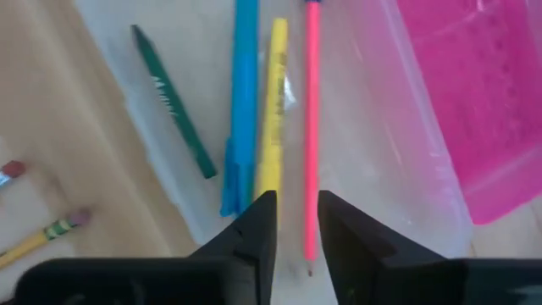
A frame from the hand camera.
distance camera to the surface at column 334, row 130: 16.7 cm
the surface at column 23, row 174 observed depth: 14.1 cm
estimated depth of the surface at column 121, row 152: 14.9 cm
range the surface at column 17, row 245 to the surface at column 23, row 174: 3.7 cm
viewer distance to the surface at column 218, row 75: 15.4 cm
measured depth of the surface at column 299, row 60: 16.1 cm
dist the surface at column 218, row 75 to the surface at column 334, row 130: 7.5 cm
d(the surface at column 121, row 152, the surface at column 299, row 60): 11.3 cm
